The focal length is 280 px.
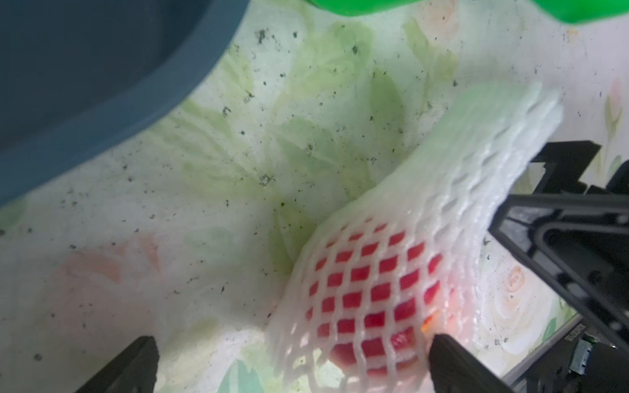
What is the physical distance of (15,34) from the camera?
7.6 centimetres

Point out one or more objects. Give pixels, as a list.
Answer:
- net (469,177)

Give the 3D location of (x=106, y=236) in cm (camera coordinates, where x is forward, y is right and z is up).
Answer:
(9.5, -7.3, -1.3)

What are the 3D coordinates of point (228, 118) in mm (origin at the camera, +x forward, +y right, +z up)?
(114, -36, 30)

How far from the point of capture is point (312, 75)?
0.134 m

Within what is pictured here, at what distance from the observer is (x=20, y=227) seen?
3.23 inches

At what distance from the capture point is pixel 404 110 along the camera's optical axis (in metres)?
0.169

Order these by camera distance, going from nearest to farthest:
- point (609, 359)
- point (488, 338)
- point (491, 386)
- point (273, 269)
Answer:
point (491, 386)
point (273, 269)
point (488, 338)
point (609, 359)

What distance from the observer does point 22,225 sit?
82mm

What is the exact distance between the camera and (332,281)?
0.369 feet

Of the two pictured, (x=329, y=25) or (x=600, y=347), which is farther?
(x=600, y=347)

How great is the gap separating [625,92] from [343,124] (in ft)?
1.456

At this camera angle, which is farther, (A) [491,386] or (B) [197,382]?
(B) [197,382]

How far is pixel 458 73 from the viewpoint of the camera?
0.195 meters

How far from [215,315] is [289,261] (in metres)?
0.039

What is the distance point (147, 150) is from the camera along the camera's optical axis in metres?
0.099

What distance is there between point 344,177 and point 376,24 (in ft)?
0.259

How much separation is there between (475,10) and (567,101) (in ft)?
0.539
